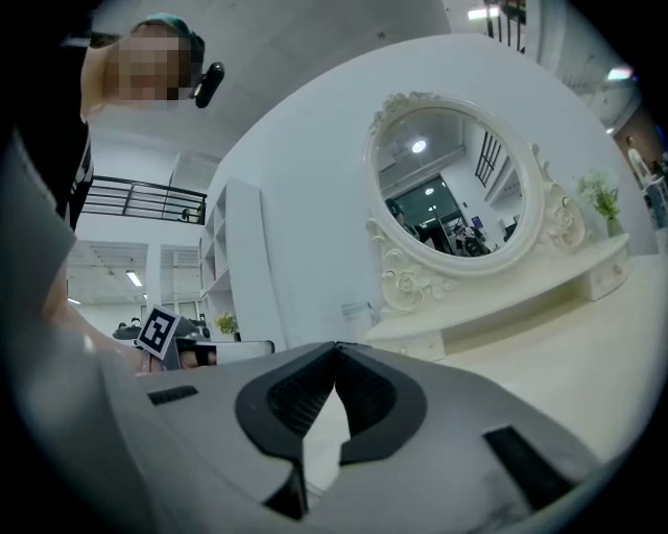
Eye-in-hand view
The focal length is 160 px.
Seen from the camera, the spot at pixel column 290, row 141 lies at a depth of eighty-nine centimetres.
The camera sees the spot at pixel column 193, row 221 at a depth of two hundred forty-two centimetres.
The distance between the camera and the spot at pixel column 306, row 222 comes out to seventy-six centimetres.
